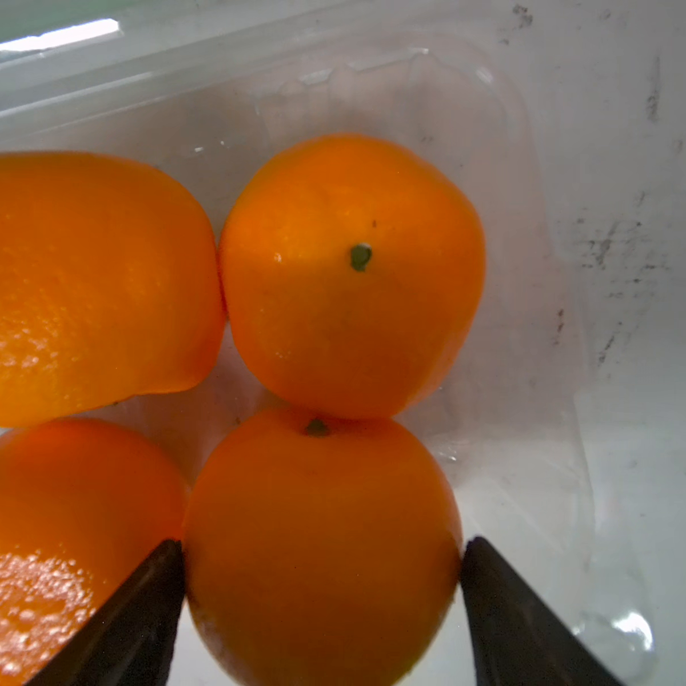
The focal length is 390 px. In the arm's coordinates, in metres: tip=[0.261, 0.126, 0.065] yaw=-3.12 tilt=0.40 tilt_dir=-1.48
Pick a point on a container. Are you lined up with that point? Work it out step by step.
Container: at (0, 75)
Where the gripper would land: (325, 558)
Error right in the picture ≈ -0.121 m
Error up in the picture ≈ 0.137 m
Picture right, in the arm's axes = (cos(yaw), sin(yaw)) = (cos(-3.12), sin(-3.12)) = (-1.000, -0.022)
Picture up, in the arm's axes = (-sin(yaw), cos(yaw)) = (0.022, -1.000)
Move = error right × picture right + error up × picture up = -0.121 × (-1.000, -0.022) + 0.137 × (0.022, -1.000) = (0.124, -0.134) m
Goal = tip + move = (0.261, 0.126) + (0.124, -0.134) = (0.385, -0.008) m
Distance to move = √(0.124² + (-0.134)²) = 0.183 m
Lined up (within 0.02 m)? 0.183 ≥ 0.02, so no
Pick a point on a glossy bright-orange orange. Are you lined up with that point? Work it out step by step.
Glossy bright-orange orange: at (54, 303)
Where the gripper would land: (325, 558)
Error right in the picture ≈ -0.053 m
Error up in the picture ≈ 0.058 m
Picture right, in the arm's axes = (cos(yaw), sin(yaw)) = (cos(-3.12), sin(-3.12)) = (-1.000, -0.022)
Picture up, in the arm's axes = (-sin(yaw), cos(yaw)) = (0.022, -1.000)
Move = error right × picture right + error up × picture up = -0.053 × (-1.000, -0.022) + 0.058 × (0.022, -1.000) = (0.054, -0.057) m
Goal = tip + move = (0.261, 0.126) + (0.054, -0.057) = (0.315, 0.069) m
Distance to move = √(0.054² + (-0.057)²) = 0.079 m
Lined up (within 0.02 m)? 0.079 ≥ 0.02, so no
